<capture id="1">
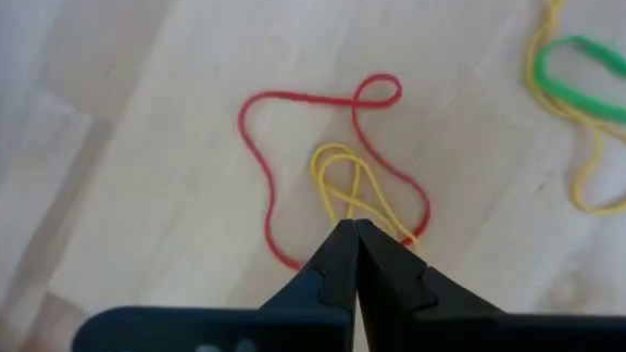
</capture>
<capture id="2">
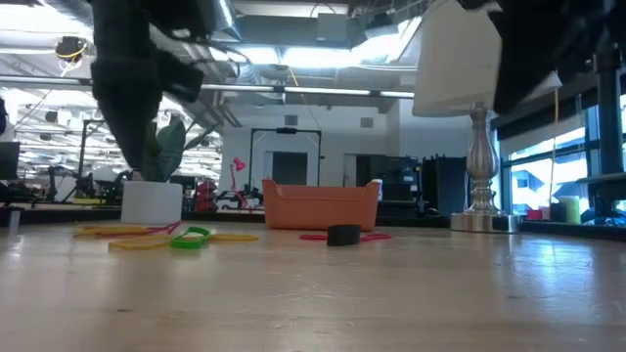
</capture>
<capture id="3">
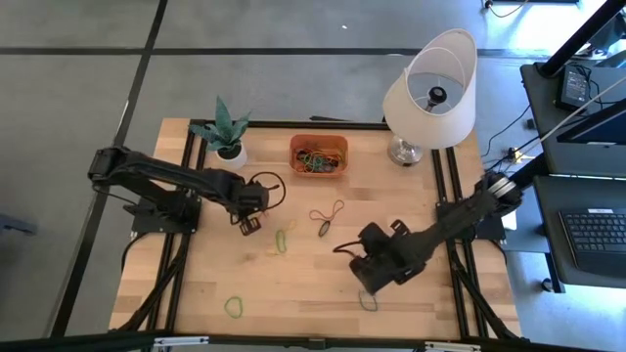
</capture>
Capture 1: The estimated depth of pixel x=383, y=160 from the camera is 17cm.
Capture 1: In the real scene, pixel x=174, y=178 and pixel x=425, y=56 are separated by 14cm, point to point.
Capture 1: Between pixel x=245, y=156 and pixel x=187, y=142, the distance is 3cm.
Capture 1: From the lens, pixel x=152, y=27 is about 17cm away.
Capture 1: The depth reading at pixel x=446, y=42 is 16cm.
